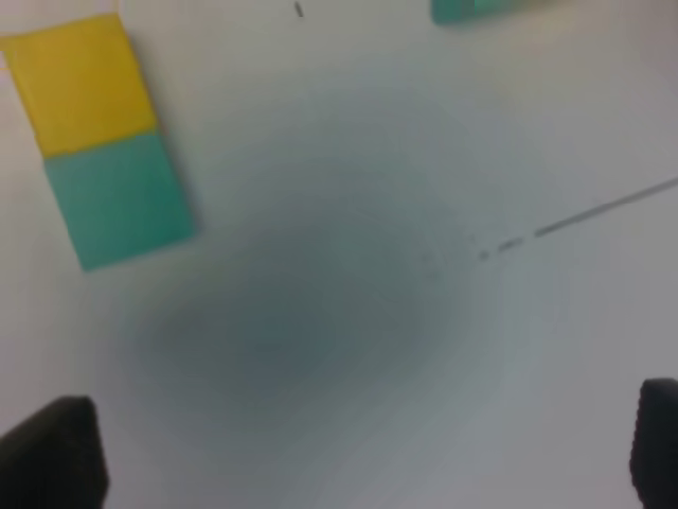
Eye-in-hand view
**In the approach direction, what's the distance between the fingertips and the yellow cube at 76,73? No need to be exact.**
Something like 14 cm.

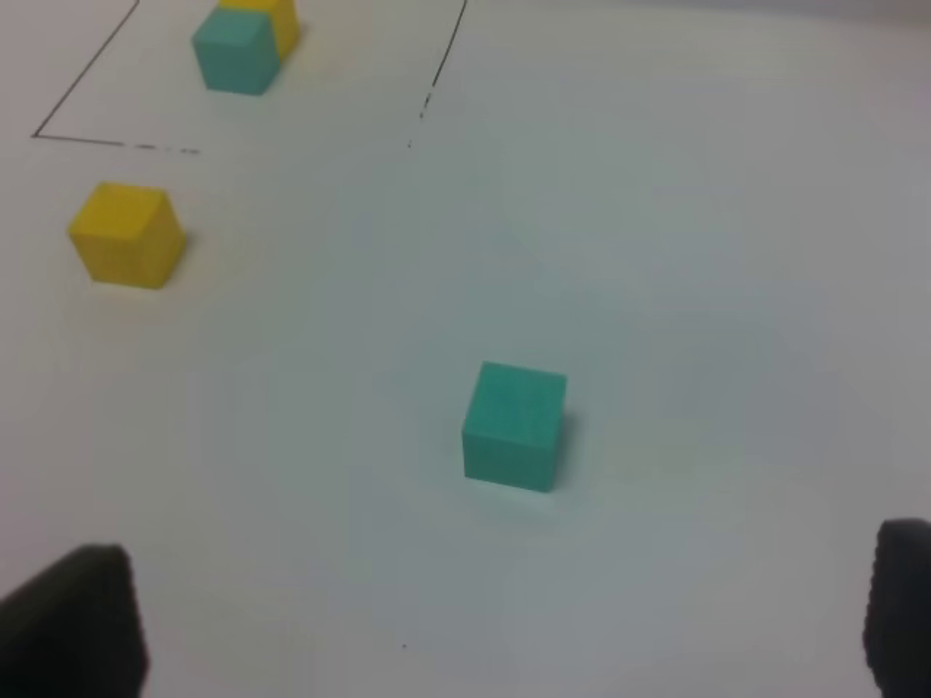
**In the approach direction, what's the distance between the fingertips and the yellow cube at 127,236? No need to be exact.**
Something like 37 cm.

